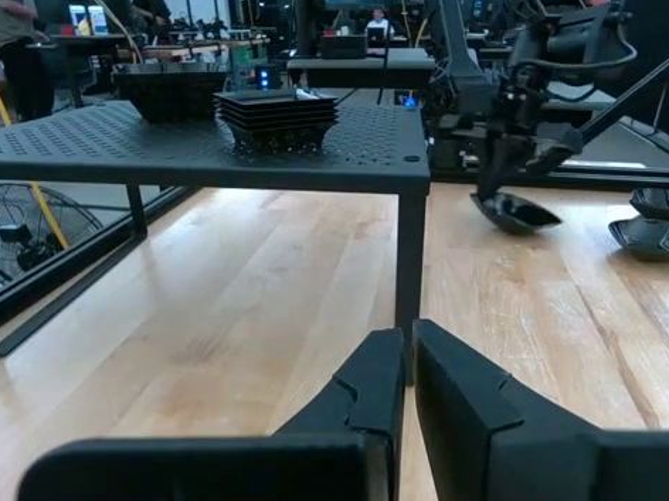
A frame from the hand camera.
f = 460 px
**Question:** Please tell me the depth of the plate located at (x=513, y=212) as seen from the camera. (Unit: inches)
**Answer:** Roughly 22.8 in.

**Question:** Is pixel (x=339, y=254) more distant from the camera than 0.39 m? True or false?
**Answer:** True.

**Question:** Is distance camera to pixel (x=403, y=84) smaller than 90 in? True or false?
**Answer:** True.

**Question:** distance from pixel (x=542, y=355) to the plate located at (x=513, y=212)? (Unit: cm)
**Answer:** Roughly 27.5 cm.

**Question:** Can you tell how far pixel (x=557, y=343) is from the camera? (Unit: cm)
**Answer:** Roughly 36.2 cm.

